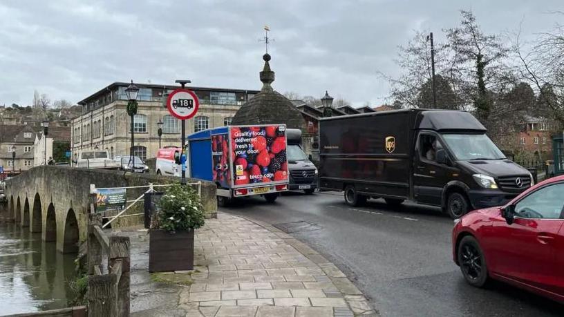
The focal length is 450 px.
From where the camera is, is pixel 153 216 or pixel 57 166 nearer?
pixel 153 216

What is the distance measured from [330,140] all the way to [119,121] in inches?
2100

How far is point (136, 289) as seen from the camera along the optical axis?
585 cm

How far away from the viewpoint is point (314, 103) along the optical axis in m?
68.9

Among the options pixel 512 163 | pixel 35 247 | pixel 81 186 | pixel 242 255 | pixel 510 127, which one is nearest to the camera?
pixel 242 255

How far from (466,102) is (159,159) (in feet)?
61.8

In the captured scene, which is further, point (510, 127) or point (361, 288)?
point (510, 127)

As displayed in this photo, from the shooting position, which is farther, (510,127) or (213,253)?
(510,127)

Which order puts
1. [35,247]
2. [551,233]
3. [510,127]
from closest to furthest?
[551,233], [510,127], [35,247]

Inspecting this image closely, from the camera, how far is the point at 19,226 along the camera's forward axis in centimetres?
4038

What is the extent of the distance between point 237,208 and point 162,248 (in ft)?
29.7

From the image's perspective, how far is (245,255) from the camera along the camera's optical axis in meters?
7.86

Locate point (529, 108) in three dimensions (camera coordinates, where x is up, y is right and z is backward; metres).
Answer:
(2.40, 11.79, -21.30)

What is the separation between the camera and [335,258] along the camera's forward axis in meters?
7.94

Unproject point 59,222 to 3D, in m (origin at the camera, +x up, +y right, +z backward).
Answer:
(-3.73, -12.94, -26.00)

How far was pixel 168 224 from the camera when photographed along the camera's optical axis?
647 cm

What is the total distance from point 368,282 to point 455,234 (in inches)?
54.8

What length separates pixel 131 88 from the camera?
17359mm

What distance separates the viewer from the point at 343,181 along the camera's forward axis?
15562 mm

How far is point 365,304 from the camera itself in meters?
5.35

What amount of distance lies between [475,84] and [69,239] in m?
24.7

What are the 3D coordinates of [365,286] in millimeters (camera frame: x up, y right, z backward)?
(-1770, 1153, -6199)

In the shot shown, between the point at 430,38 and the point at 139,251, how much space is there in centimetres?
1971
